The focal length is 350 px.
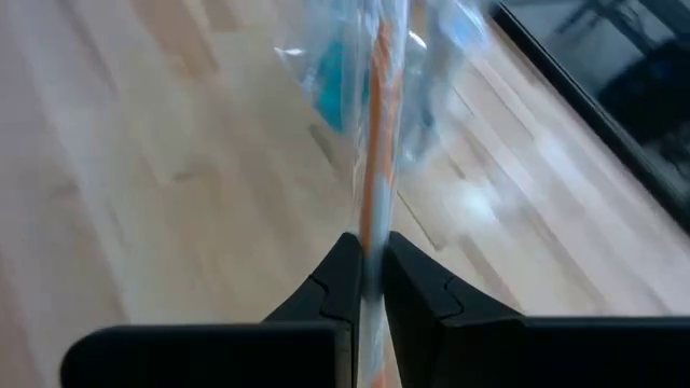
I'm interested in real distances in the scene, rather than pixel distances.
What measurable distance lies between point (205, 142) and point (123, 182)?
0.065 meters

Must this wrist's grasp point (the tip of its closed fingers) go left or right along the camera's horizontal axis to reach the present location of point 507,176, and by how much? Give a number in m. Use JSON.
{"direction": "right", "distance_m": 0.168}

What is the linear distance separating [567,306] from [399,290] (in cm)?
32.3

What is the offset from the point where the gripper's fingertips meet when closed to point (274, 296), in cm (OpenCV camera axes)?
(-5.8, 5.4, 13.1)

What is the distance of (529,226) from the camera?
0.356m

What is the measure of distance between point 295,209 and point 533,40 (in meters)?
0.474

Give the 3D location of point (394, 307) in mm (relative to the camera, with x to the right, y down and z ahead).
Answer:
(13, 29, 87)

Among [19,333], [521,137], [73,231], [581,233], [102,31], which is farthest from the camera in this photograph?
[521,137]

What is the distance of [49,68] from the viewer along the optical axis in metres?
0.264

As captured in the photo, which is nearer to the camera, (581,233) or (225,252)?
(225,252)

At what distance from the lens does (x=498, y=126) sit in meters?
0.420

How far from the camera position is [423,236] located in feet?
1.005

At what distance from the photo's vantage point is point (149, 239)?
0.230 metres

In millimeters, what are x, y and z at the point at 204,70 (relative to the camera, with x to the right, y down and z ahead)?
(-124, -107, 312)

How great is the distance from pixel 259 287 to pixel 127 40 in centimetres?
24.2

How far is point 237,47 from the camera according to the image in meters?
0.339

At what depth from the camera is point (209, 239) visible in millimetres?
243

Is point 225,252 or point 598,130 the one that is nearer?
point 225,252

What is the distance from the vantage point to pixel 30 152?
231 millimetres

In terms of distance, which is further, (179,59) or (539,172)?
(539,172)

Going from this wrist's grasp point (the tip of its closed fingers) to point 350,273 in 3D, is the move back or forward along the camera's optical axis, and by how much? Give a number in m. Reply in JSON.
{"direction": "back", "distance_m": 0.032}

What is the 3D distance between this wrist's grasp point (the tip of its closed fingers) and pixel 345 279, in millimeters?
37

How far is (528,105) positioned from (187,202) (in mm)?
435

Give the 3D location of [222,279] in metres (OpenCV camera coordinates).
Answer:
(-0.081, 0.059, 0.234)

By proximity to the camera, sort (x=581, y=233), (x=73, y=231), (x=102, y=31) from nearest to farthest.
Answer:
(x=73, y=231) < (x=102, y=31) < (x=581, y=233)

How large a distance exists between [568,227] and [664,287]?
127 mm

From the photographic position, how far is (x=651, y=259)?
39.7 cm
